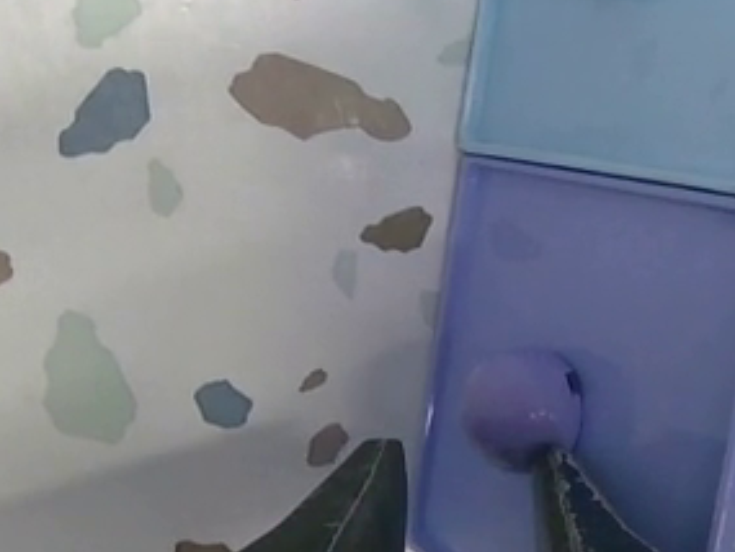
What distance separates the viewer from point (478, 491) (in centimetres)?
16.7

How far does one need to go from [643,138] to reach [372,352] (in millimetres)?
67

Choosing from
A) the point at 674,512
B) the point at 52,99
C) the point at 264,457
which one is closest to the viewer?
the point at 674,512

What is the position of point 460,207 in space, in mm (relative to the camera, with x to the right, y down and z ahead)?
(17, -12, 178)

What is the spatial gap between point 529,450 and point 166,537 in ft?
0.206

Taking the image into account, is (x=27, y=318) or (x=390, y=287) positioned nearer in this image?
(x=27, y=318)

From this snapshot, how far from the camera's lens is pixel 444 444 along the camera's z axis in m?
0.178

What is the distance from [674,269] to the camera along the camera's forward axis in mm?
126

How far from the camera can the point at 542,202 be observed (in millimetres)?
155

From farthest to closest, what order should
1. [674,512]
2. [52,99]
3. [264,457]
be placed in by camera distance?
1. [264,457]
2. [52,99]
3. [674,512]

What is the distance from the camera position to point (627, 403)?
134mm

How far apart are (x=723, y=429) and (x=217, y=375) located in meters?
0.084

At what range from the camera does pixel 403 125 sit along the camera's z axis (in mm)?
175

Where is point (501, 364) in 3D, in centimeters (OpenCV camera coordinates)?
(2.0, 1.4, 15.1)

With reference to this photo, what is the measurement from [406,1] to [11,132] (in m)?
0.065

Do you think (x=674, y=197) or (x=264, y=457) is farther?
(x=264, y=457)

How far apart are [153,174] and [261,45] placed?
0.026m

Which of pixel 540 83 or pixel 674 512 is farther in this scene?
pixel 540 83

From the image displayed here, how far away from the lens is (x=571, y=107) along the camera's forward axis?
14.9 cm

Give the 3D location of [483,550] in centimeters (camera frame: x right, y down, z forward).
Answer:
(1.9, 4.6, 16.5)

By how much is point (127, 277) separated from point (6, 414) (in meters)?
0.026

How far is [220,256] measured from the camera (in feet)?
0.542

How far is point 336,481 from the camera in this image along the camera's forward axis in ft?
0.410
